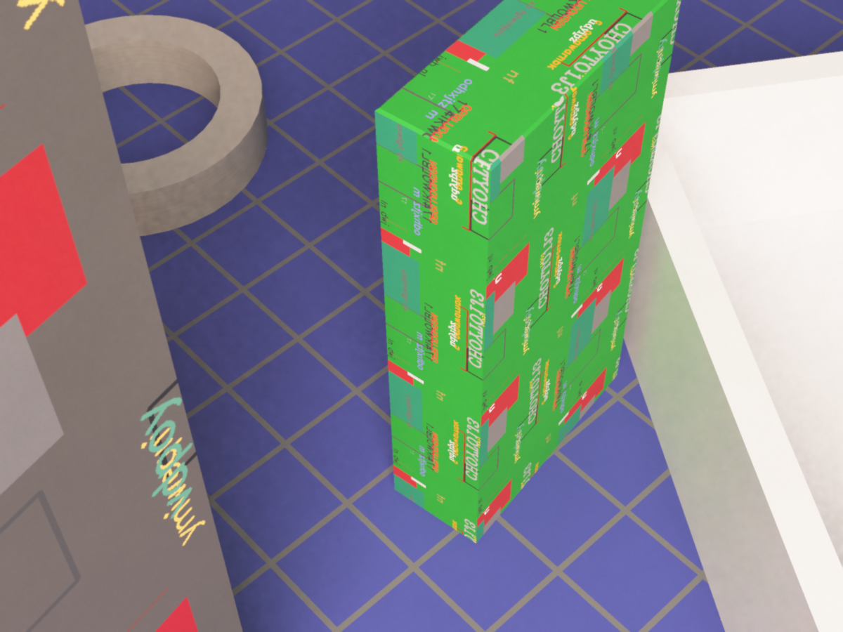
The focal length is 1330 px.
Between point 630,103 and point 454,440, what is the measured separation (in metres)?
0.12

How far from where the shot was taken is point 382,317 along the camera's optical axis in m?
0.50

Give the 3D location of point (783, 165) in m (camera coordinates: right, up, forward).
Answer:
(0.138, 0.057, 0.506)

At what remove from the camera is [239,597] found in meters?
0.43

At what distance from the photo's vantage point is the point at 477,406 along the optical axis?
1.252ft

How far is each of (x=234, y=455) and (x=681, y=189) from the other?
178mm

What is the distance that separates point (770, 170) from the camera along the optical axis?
50.7 cm

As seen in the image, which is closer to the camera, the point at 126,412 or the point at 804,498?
the point at 126,412

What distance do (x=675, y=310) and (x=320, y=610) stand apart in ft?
0.49

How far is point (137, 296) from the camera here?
222mm

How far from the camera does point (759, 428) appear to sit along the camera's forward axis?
0.38 metres

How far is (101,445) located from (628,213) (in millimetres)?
216

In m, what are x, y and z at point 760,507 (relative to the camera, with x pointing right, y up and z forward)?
(0.095, -0.053, 0.371)

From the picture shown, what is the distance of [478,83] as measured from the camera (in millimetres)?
326

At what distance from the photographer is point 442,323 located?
36.5 centimetres

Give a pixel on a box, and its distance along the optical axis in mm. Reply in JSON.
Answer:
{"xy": [513, 239], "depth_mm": 339}

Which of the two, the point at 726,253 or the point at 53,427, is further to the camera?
the point at 726,253

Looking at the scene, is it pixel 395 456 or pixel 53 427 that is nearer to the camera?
pixel 53 427
